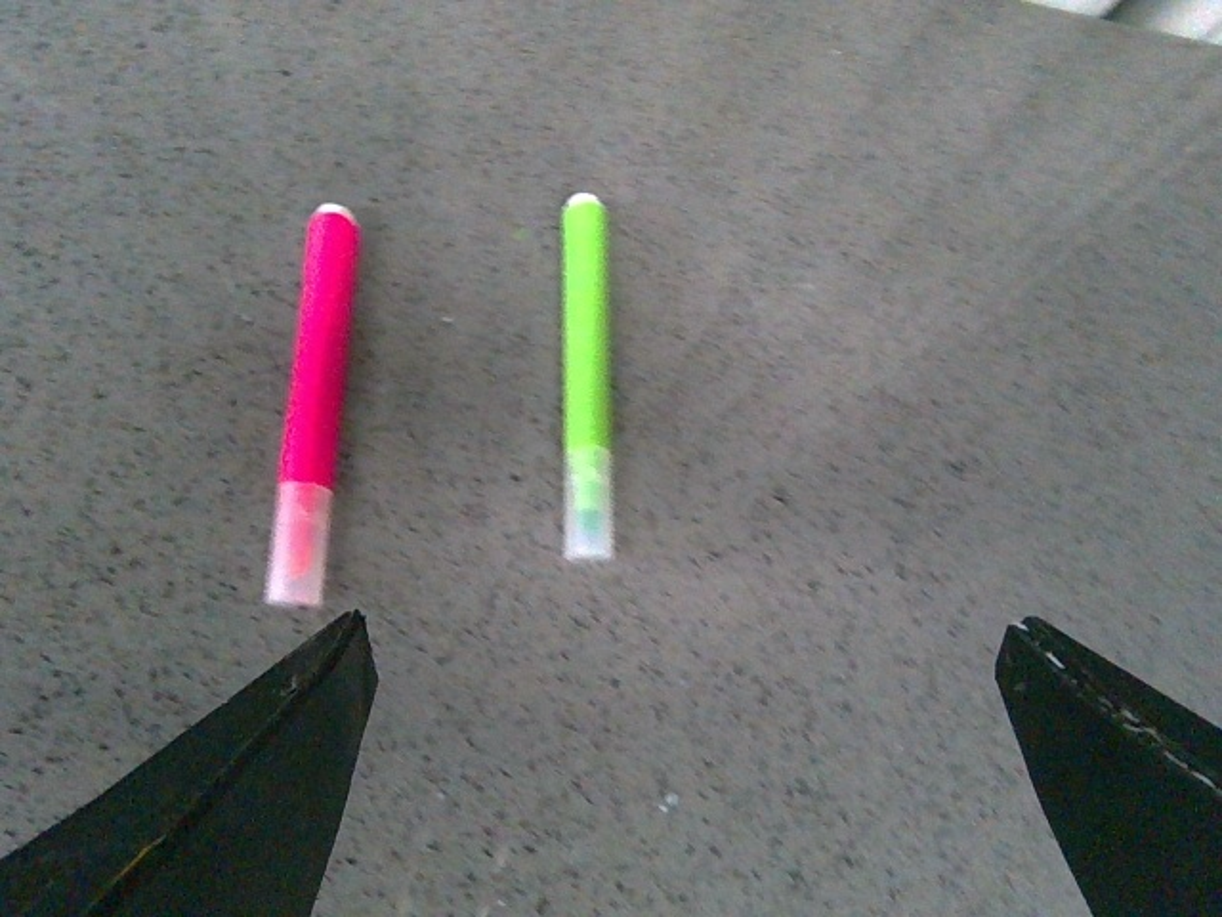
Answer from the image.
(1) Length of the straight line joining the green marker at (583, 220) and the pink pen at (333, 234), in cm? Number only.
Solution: 8.5
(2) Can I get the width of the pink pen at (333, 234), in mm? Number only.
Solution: 16
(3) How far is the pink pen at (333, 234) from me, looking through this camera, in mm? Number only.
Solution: 247
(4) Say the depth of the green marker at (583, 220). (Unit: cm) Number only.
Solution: 26.9
